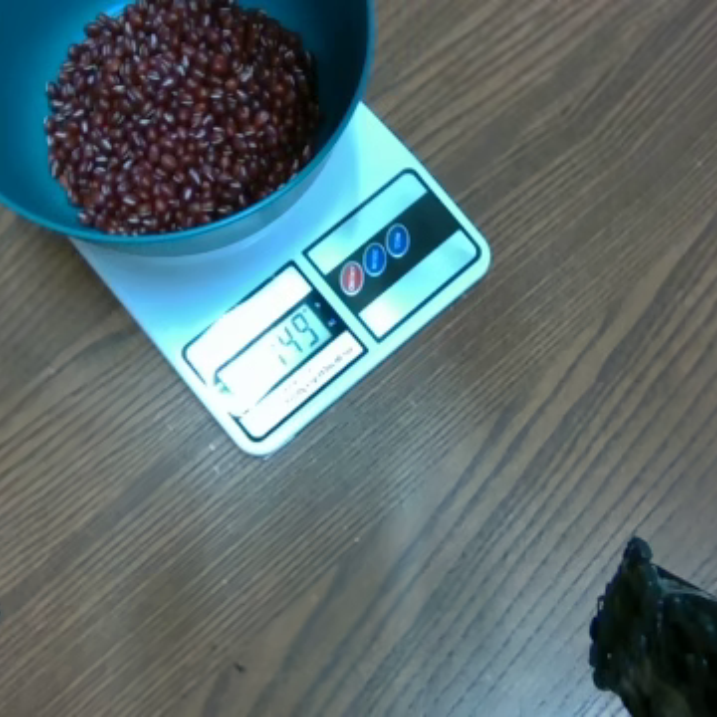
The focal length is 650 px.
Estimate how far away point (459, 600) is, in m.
0.292
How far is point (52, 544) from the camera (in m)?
0.298
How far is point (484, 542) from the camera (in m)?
0.296
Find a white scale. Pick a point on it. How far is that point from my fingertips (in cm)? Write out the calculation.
Where the fingertips would meet: at (298, 589), depth ≈ 9.5 cm
White scale: at (273, 315), depth ≈ 29.9 cm
Forward = object depth − fingertip depth = 29.9 − 9.5 = 20.4 cm
Right of the fingertips ≈ -1.3 cm
Down from the fingertips ≈ -5.4 cm
Distance = √(forward² + right² + down²) = √(20.4² + (-1.3)² + (-5.4)²) = 21.1 cm
